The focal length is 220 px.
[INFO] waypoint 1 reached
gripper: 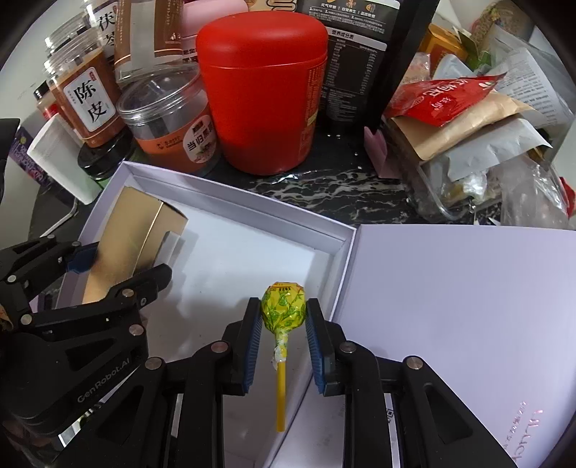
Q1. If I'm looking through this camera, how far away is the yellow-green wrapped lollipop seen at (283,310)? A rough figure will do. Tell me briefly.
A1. 10 centimeters, roughly.

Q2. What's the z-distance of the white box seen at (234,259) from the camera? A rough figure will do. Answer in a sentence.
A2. That's 19 centimeters.

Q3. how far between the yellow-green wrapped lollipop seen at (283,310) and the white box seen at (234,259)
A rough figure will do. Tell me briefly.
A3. About 10 centimeters apart.

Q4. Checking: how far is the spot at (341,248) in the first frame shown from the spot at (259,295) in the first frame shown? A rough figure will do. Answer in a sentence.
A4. It comes to 8 centimeters.

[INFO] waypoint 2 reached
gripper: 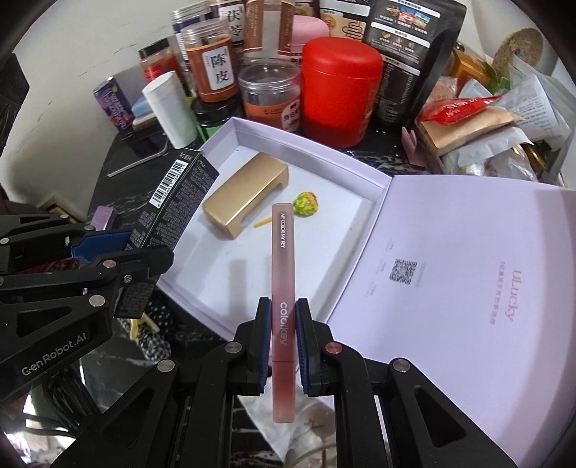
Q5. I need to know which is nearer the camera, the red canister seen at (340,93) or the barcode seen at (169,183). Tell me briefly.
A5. Looks like the barcode.

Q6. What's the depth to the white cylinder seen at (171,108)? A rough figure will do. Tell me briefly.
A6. Estimated at 25 centimeters.

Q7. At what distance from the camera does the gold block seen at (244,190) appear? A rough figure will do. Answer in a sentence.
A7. The gold block seen at (244,190) sits about 23 centimeters away.

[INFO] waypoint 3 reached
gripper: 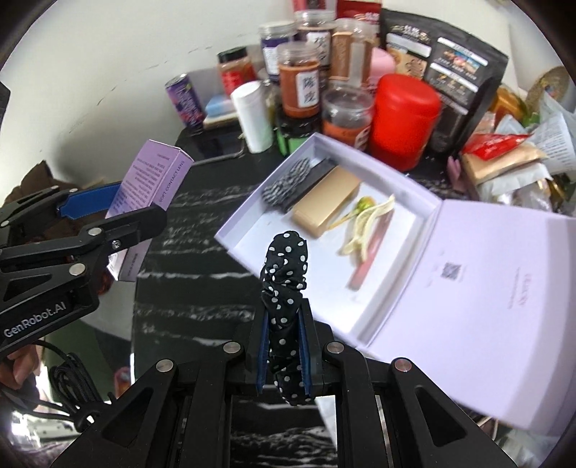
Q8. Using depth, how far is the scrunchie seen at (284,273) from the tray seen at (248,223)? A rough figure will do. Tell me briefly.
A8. roughly 21 centimeters

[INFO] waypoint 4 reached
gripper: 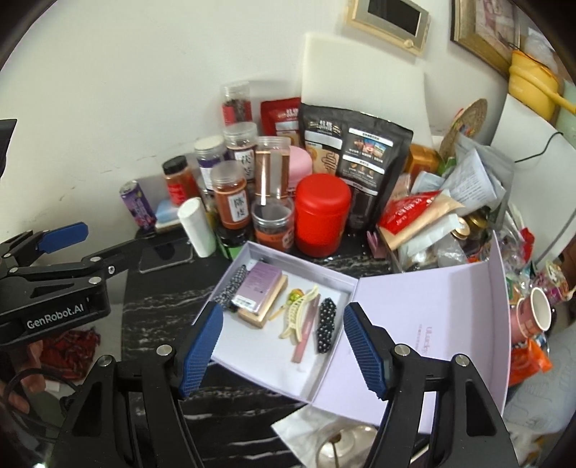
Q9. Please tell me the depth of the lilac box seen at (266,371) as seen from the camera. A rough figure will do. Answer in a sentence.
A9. Its depth is about 32 centimeters.

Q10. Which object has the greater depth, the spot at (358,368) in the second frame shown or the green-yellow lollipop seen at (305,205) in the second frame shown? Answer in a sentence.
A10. The green-yellow lollipop seen at (305,205) in the second frame shown is the more distant one.

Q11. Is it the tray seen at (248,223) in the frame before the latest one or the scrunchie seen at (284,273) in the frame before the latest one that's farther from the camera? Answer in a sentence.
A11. The tray is the more distant one.

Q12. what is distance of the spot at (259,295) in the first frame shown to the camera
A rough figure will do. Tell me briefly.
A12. Approximately 18 centimeters.

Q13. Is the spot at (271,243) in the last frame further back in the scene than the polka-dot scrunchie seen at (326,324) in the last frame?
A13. Yes.

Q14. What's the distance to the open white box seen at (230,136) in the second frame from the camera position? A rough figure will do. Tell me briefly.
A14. 28 centimeters or so.

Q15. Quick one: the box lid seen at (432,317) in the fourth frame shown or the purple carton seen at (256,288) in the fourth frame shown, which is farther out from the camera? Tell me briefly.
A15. Looks like the purple carton.

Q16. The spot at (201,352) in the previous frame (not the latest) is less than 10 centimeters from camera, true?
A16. No.

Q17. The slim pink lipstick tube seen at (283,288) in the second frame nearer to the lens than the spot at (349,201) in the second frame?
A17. Yes.

